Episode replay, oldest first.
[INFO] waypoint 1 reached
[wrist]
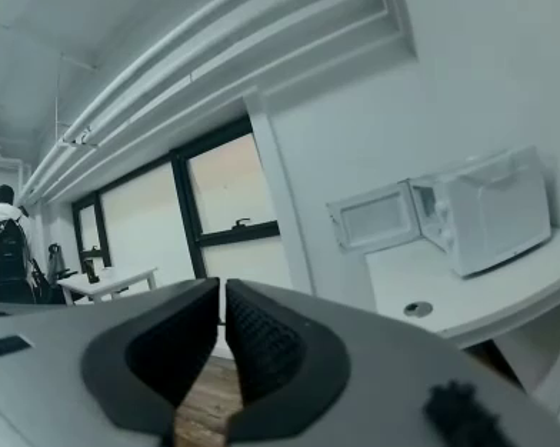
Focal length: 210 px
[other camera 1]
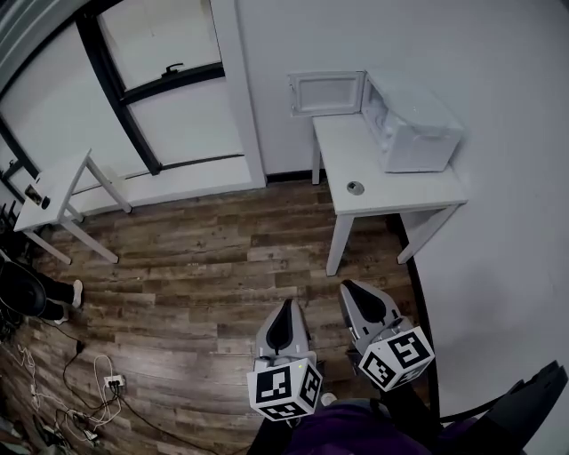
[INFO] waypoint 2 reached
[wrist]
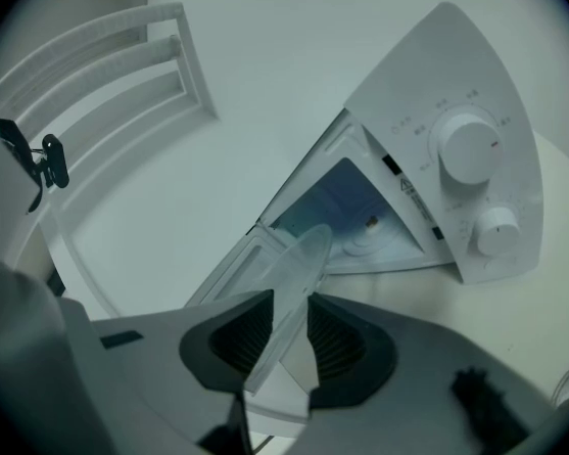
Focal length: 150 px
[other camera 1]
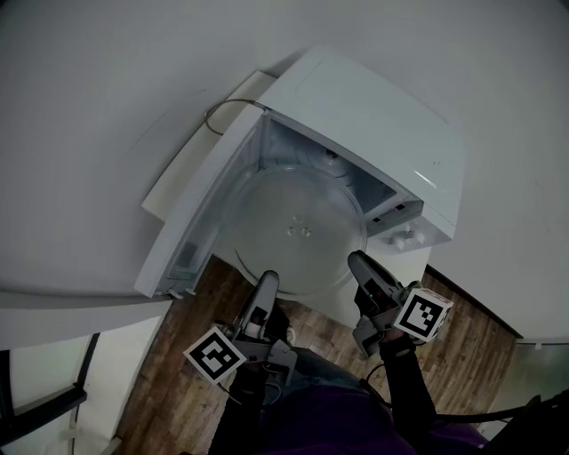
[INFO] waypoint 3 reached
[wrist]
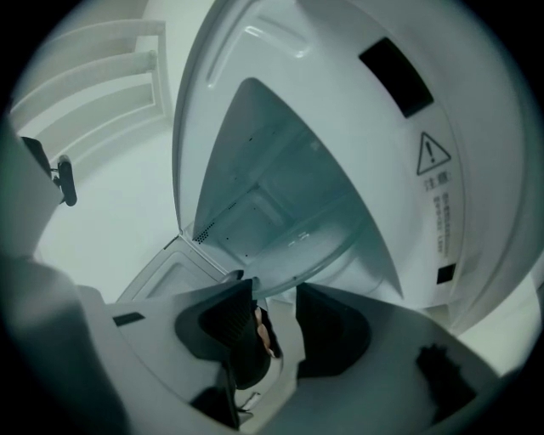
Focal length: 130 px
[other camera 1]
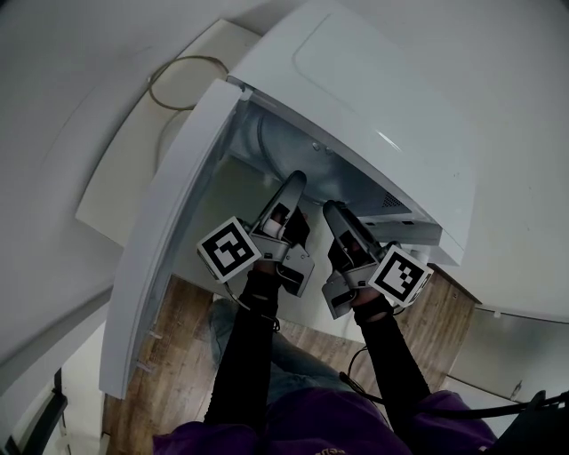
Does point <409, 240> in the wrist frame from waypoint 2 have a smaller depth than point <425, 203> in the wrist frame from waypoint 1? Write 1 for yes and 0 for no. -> 1
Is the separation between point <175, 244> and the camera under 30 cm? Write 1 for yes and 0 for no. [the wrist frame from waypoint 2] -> 0
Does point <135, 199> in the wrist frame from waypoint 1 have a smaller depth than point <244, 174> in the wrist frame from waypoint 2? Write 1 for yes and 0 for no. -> 0
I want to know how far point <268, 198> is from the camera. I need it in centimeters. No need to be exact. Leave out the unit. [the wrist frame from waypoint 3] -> 39
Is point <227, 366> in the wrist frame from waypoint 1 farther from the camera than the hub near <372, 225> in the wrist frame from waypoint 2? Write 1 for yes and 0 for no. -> 1
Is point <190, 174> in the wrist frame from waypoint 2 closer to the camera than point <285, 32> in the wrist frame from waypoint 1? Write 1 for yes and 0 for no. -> 1
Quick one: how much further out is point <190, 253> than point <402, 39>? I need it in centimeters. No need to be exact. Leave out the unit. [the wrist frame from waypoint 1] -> 91
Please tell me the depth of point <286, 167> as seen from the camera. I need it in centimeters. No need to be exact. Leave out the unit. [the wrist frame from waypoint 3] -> 31
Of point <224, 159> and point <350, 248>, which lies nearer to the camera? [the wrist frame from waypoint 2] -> point <350, 248>
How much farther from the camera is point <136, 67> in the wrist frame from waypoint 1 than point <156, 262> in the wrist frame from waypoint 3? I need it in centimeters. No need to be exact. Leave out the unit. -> 63
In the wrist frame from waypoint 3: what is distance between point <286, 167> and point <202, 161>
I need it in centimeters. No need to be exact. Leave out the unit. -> 27
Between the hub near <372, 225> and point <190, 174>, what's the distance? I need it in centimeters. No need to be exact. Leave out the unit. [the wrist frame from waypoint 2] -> 69
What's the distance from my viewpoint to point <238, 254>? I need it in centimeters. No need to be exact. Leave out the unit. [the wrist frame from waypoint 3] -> 30
